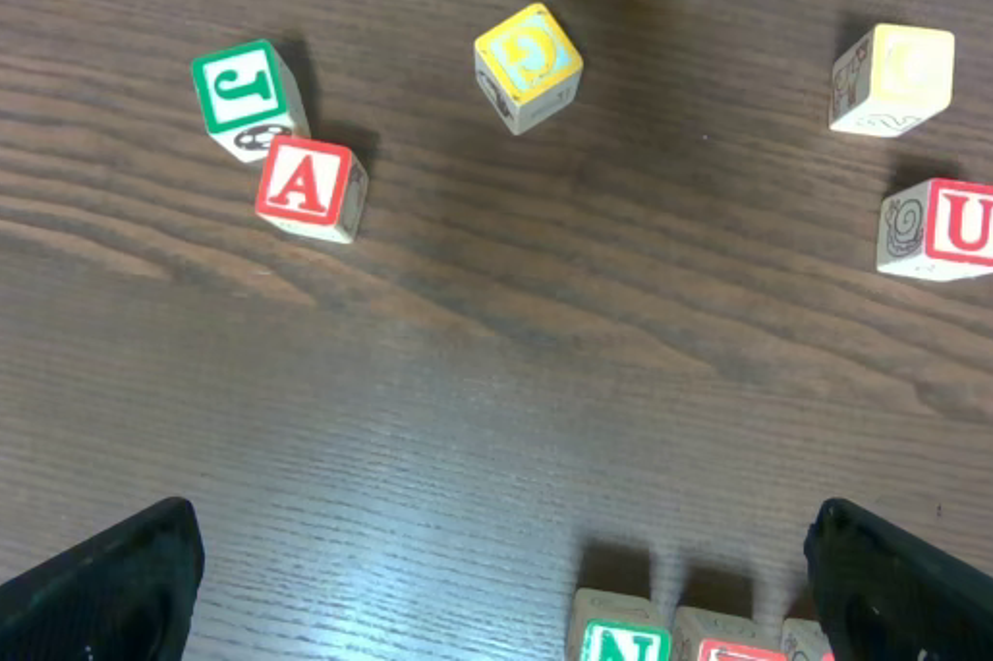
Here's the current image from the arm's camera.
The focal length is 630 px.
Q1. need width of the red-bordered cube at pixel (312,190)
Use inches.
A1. 1.4 in

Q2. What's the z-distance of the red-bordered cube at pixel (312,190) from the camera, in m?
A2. Approximately 0.222 m.

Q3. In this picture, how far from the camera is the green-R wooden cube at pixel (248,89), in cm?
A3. 22.6 cm or so.

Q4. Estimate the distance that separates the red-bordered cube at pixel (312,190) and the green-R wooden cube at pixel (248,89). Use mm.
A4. approx 45 mm

